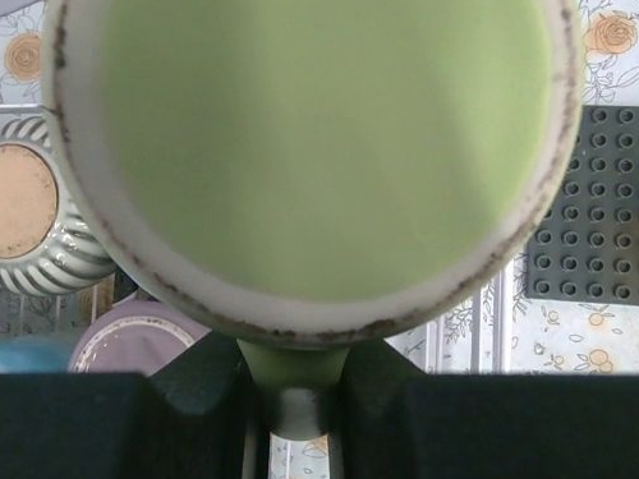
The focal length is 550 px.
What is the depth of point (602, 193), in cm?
34.7
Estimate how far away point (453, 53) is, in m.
0.061
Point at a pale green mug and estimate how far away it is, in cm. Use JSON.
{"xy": [312, 96], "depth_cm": 6.1}
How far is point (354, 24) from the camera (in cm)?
5.9
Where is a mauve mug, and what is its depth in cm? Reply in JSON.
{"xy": [139, 345], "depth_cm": 25.7}
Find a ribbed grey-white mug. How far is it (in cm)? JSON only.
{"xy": [24, 211], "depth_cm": 27.9}
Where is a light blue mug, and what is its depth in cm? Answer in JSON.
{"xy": [5, 354], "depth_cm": 27.5}
